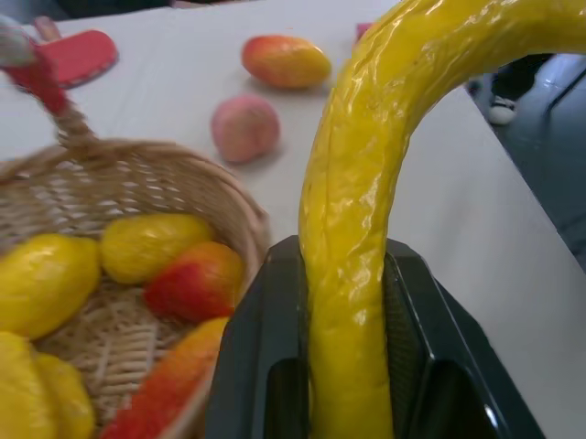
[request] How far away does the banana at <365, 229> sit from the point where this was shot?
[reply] 7.5 cm
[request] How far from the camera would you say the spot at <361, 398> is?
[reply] 6.8 cm
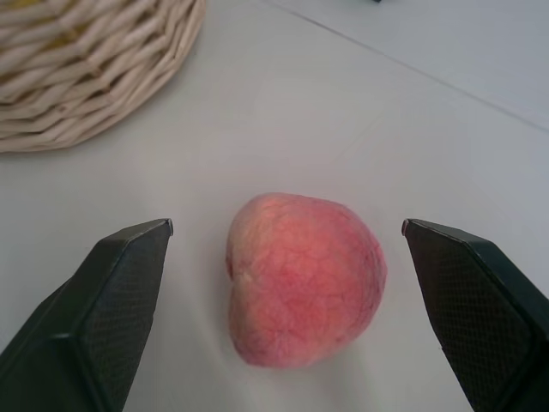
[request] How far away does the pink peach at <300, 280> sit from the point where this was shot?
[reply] 9.5 cm
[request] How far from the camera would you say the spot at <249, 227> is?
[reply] 10.7 cm
